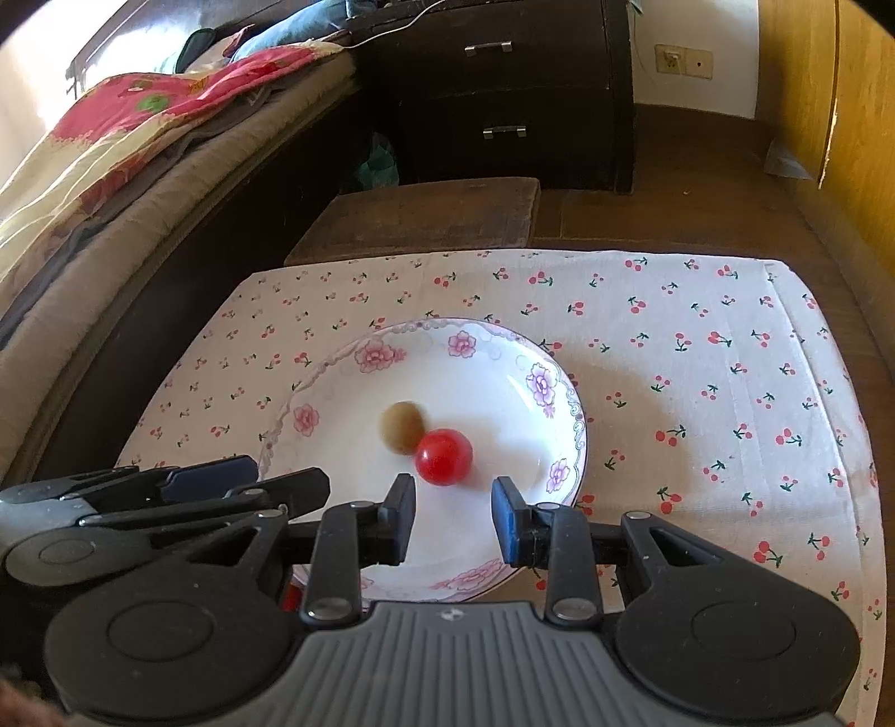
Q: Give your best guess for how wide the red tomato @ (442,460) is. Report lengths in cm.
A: Just about 3.0 centimetres.
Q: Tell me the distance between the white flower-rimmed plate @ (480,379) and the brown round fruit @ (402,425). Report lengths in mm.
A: approx 59 millimetres
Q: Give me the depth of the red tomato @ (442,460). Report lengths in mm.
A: 209 millimetres or so.
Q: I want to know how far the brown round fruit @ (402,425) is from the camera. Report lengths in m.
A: Looks like 0.233 metres.
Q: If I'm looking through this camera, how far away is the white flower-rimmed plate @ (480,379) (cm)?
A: About 26.1 centimetres.
